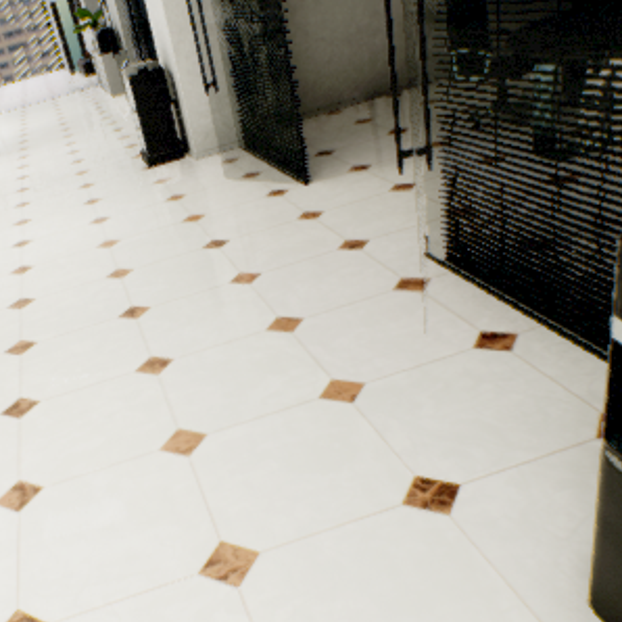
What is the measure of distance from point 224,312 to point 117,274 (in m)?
1.24

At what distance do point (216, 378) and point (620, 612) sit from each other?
196 cm

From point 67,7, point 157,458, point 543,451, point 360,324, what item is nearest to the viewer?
point 543,451

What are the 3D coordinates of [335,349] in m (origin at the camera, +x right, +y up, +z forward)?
(0.09, -0.20, 3.40)

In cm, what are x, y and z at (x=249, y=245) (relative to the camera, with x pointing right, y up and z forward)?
(-48, 47, 485)

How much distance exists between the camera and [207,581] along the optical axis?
217 cm

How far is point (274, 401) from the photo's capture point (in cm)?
306

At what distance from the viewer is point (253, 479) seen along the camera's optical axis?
103 inches

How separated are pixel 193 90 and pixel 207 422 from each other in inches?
202

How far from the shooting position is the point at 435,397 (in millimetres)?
2954

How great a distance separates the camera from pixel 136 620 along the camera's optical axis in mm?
2049

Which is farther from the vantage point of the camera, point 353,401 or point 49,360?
point 49,360

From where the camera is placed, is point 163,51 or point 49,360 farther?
point 163,51

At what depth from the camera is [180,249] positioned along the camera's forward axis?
5003 millimetres

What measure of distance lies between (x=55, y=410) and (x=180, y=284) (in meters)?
1.43

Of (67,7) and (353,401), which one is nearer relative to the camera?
(353,401)

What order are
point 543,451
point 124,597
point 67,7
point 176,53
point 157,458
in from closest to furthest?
1. point 124,597
2. point 543,451
3. point 157,458
4. point 176,53
5. point 67,7

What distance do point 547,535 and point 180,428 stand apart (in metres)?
1.51

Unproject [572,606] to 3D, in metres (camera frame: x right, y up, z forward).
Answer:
(0.70, -0.83, 2.01)

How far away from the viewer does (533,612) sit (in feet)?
6.55

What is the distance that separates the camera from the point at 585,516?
2.30 meters

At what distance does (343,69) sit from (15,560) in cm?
705

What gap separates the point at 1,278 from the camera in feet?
16.7
